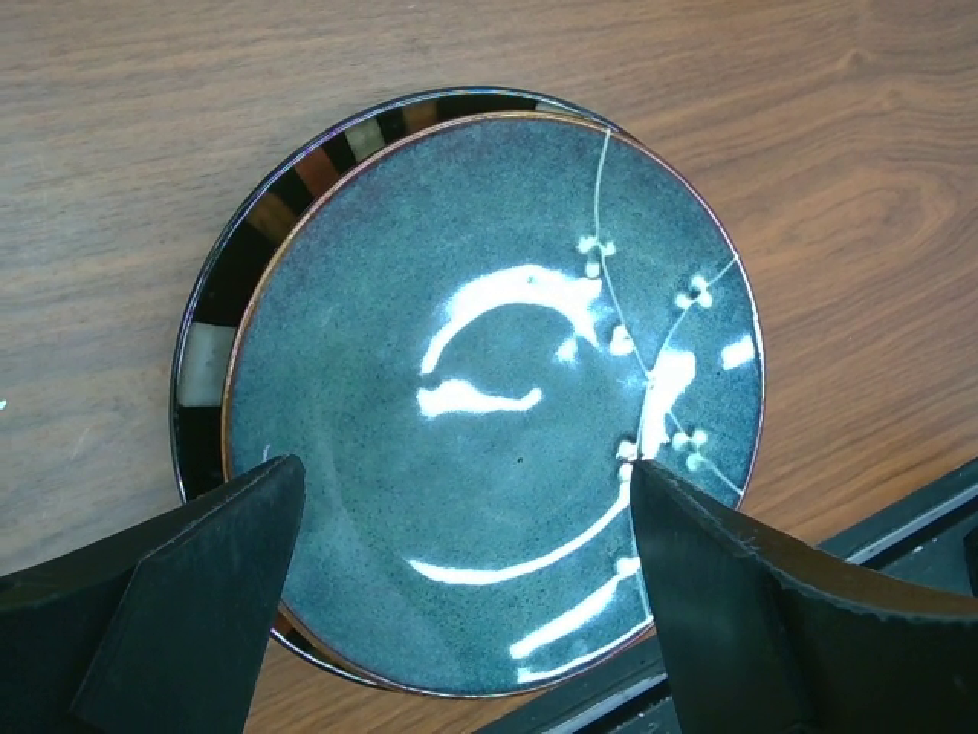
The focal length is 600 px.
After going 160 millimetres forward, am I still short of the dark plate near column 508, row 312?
Nope
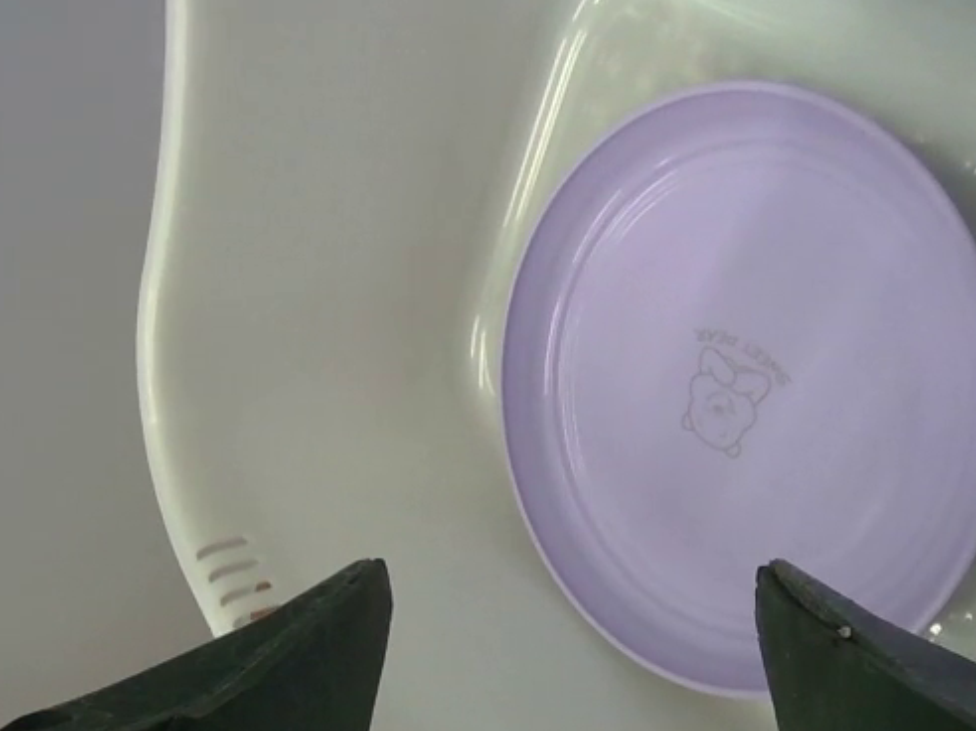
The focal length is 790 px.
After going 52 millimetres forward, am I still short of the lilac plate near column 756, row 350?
Yep
